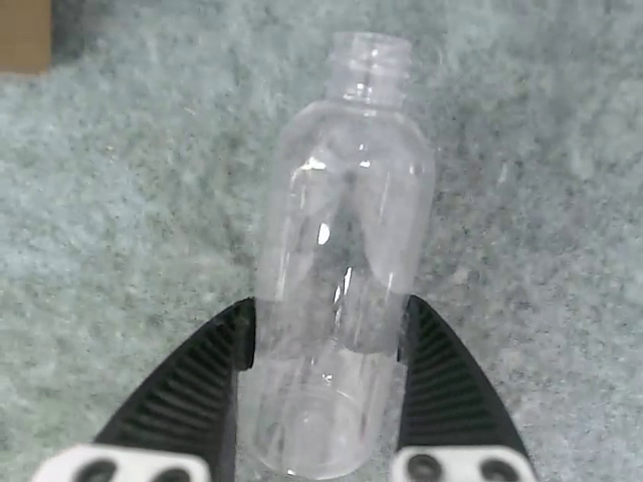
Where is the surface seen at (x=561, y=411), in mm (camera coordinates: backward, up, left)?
(-164, -61, -83)

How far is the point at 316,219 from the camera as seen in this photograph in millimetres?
129

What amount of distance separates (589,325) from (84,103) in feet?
0.559

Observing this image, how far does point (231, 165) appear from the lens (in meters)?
0.132

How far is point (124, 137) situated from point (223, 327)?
0.061 meters

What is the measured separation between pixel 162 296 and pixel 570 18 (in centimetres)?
14.3

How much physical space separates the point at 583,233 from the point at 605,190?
0.57 inches

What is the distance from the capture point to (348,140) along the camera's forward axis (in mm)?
123

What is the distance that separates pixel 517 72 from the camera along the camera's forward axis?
0.419 ft

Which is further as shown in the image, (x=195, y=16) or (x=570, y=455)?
(x=570, y=455)

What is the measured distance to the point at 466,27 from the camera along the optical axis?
124 millimetres

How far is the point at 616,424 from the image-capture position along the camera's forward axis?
16.7cm

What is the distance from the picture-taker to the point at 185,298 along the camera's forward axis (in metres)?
0.144

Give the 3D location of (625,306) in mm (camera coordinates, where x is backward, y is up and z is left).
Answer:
(-151, -22, -98)

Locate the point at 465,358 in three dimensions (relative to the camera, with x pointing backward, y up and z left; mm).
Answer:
(-106, -27, -31)

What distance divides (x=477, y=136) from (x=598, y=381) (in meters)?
0.099

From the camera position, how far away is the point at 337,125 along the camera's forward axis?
0.123 m

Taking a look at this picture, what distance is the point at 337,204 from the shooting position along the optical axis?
12.7 cm

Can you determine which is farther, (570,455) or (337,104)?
(570,455)

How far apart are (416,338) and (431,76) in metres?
0.072
